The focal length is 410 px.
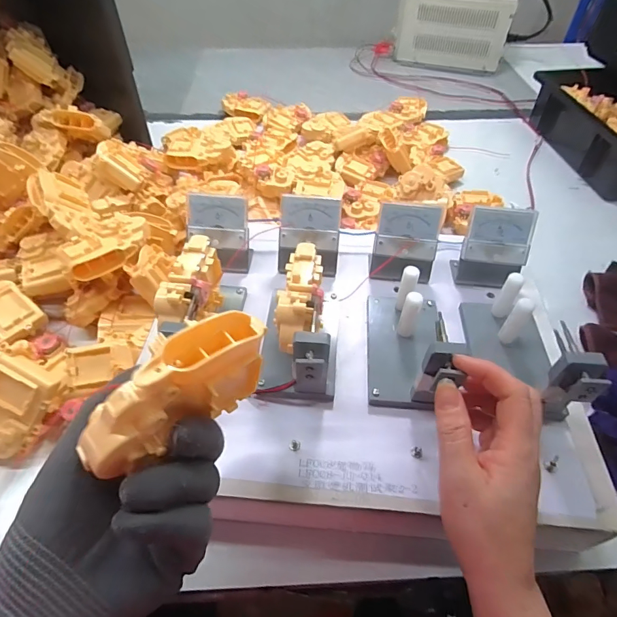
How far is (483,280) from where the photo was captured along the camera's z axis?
0.434 m

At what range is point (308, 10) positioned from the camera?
210.6cm

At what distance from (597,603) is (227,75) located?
141.1 centimetres

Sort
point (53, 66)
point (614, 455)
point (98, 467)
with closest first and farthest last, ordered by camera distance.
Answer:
point (98, 467), point (614, 455), point (53, 66)

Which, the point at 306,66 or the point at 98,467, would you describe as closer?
the point at 98,467

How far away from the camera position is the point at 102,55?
0.606m

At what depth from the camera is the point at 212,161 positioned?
629 millimetres

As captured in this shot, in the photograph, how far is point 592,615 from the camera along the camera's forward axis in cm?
82.8

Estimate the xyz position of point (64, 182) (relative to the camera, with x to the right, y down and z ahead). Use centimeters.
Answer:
(-28.8, -14.9, 48.4)

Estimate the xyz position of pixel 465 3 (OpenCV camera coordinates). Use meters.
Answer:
(0.356, -0.690, 0.926)

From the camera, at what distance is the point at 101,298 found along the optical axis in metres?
0.457

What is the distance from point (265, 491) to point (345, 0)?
7.971 ft

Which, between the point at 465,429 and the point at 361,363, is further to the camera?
the point at 361,363

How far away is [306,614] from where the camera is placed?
0.764m

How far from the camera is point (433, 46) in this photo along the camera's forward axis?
98.9cm

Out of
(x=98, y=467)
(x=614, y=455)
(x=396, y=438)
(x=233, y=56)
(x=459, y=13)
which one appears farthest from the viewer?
(x=233, y=56)

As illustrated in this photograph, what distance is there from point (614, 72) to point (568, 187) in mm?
281

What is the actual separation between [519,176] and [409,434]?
0.587 meters

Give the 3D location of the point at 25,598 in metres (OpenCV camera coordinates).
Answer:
(-0.123, 0.126, 0.178)

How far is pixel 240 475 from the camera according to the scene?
12.16 inches

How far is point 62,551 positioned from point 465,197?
62.5 centimetres

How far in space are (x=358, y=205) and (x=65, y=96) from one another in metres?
0.472

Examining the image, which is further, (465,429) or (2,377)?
(2,377)
